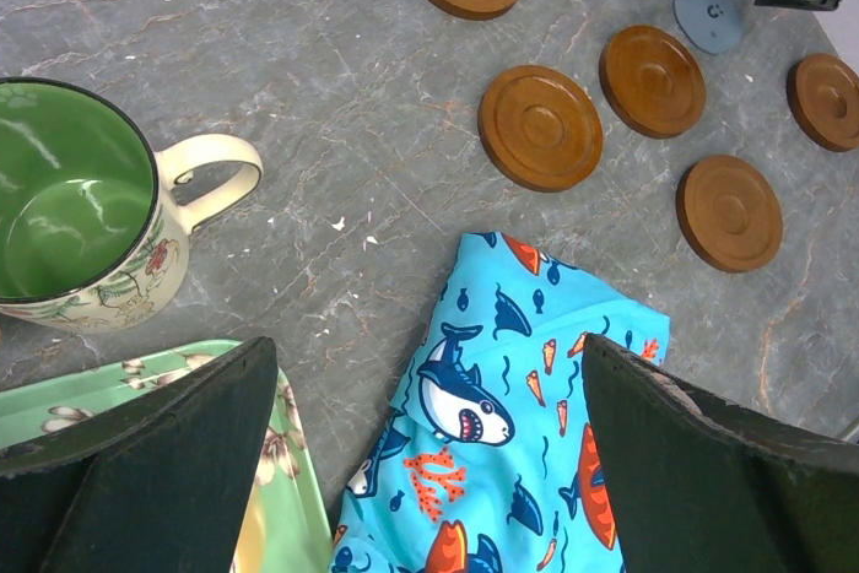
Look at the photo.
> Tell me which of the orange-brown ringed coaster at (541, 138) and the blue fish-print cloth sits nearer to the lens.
the blue fish-print cloth
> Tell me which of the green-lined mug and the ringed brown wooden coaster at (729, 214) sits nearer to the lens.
the green-lined mug
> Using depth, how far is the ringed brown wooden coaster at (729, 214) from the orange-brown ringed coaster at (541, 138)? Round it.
8 in
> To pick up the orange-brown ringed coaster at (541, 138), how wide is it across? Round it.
4 in
